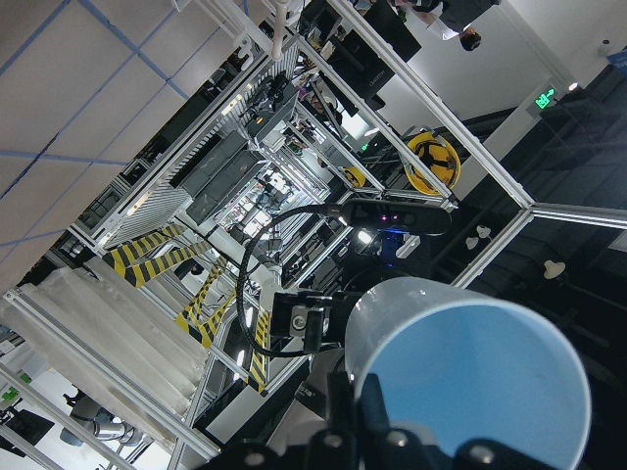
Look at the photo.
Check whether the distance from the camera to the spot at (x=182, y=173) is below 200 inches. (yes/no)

yes

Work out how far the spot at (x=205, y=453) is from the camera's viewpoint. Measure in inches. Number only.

50.7

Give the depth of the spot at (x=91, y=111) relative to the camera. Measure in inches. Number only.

31.2

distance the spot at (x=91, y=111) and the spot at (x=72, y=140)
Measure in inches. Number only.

2.8

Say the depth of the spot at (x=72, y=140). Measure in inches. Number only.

32.2

